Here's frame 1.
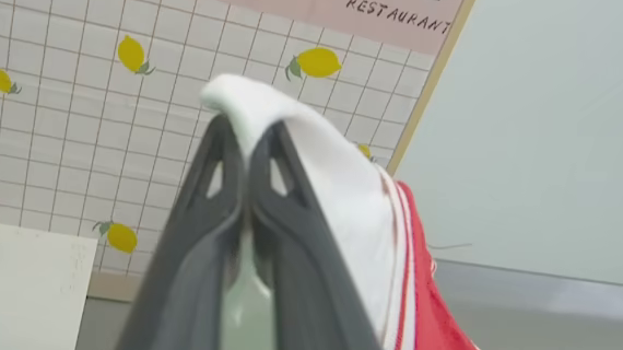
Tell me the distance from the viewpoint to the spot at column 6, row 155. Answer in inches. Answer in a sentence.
Seen from the camera, the spot at column 6, row 155 lies at a depth of 31.6 inches.
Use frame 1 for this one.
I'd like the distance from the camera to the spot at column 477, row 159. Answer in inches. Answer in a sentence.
In camera coordinates, the spot at column 477, row 159 has a depth of 50.1 inches.
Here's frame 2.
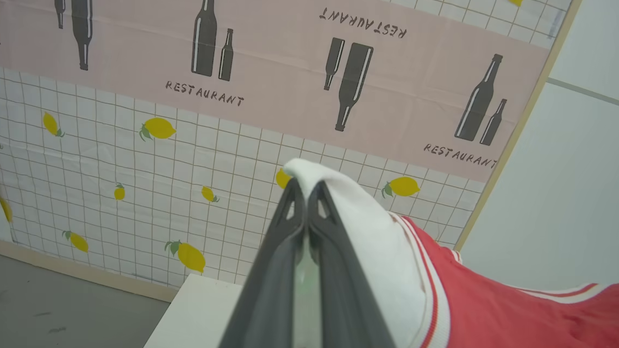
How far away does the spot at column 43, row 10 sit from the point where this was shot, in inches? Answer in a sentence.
Measured from the camera, the spot at column 43, row 10 is 19.8 inches away.
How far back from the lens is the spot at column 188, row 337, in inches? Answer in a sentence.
The spot at column 188, row 337 has a depth from the camera of 23.8 inches.
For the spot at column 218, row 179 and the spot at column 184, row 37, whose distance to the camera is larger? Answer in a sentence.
Comparing how far the spot at column 218, row 179 and the spot at column 184, row 37 are from the camera, the farther is the spot at column 218, row 179.
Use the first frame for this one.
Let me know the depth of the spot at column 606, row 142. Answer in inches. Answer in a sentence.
The distance between the lens and the spot at column 606, row 142 is 52.4 inches.
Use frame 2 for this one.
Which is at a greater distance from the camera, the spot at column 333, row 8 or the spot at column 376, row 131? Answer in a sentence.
Looking at the spot at column 333, row 8 and the spot at column 376, row 131, the one further back is the spot at column 376, row 131.
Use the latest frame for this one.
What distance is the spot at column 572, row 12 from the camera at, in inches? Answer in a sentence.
Looking through the camera, the spot at column 572, row 12 is about 20.3 inches away.
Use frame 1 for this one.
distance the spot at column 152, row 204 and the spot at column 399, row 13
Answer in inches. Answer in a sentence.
In the real scene, the spot at column 152, row 204 and the spot at column 399, row 13 are separated by 20.4 inches, point to point.
